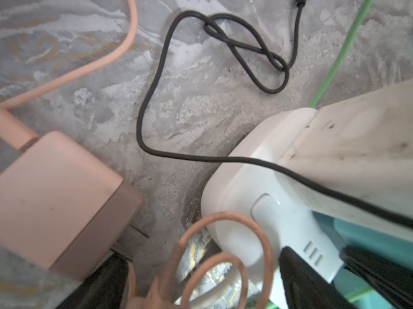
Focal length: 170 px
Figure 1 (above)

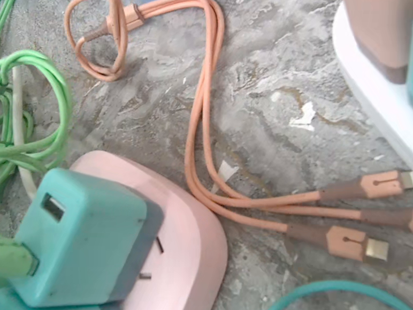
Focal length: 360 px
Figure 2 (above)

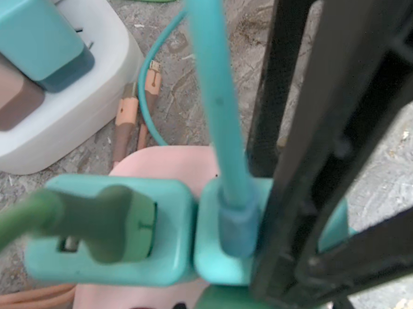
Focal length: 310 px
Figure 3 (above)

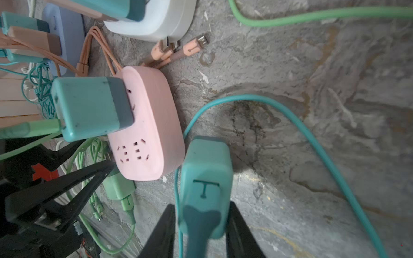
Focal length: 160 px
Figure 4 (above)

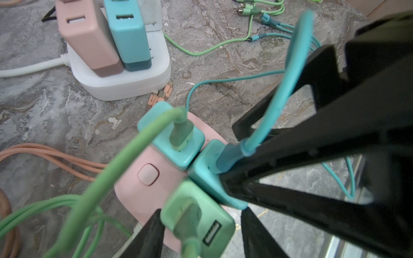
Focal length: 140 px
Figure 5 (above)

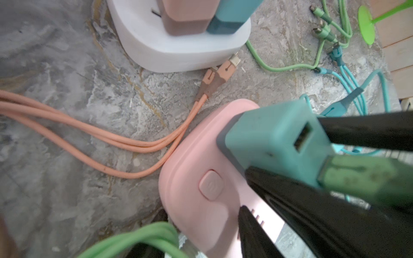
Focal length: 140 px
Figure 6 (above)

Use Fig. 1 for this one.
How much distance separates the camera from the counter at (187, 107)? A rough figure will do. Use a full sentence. The depth of the counter at (187, 107) is 0.11 metres.
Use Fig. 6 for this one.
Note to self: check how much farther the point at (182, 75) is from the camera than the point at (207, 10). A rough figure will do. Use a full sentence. Taking the point at (207, 10) as the reference, the point at (182, 75) is farther away by 0.05 metres.
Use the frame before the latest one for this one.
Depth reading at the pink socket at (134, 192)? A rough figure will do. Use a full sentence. The camera sees the pink socket at (134, 192) at a depth of 0.11 metres.
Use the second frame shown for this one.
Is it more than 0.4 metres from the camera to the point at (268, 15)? no
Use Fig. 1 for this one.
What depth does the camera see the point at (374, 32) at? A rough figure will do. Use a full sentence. The point at (374, 32) lies at roughly 0.16 metres from the camera.
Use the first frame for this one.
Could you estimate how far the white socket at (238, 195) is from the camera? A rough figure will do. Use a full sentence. The scene depth at the white socket at (238, 195) is 0.08 metres.
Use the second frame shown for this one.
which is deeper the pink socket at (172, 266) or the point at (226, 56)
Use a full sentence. For the pink socket at (172, 266) versus the point at (226, 56), the deeper object is the point at (226, 56).
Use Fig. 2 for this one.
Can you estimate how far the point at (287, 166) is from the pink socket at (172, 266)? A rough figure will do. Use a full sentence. The actual distance between the pink socket at (172, 266) and the point at (287, 166) is close to 0.07 metres.
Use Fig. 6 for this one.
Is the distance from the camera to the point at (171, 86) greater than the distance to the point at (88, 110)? yes
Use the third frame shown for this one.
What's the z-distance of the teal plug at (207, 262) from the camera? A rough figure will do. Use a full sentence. From the lens, the teal plug at (207, 262) is about 0.08 metres away.
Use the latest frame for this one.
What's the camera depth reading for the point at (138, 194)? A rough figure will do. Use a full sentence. The point at (138, 194) lies at roughly 0.10 metres from the camera.
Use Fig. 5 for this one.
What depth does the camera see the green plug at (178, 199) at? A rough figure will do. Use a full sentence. The photo places the green plug at (178, 199) at a depth of 0.08 metres.
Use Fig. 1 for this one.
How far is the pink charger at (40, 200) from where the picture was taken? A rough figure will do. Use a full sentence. Looking through the camera, the pink charger at (40, 200) is about 0.06 metres away.
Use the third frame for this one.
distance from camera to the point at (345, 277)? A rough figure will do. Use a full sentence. Relative to the camera, the point at (345, 277) sits at a depth of 0.06 metres.
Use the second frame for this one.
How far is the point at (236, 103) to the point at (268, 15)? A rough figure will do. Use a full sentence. distance from the point at (236, 103) to the point at (268, 15) is roughly 0.05 metres
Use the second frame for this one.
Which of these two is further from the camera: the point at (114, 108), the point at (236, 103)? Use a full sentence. Of the point at (114, 108) and the point at (236, 103), the more distant from the viewpoint is the point at (114, 108).
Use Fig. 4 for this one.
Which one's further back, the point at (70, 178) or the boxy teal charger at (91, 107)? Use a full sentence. Of the pair the point at (70, 178) and the boxy teal charger at (91, 107), the one farther out is the point at (70, 178).
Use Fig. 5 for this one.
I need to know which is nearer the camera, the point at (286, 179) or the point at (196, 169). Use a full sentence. Looking at the point at (286, 179) and the point at (196, 169), what sits nearer the lens is the point at (196, 169).
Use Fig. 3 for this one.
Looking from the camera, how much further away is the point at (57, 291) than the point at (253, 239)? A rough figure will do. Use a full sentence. Seen from the camera, the point at (57, 291) lies further off than the point at (253, 239) by about 0.10 metres.
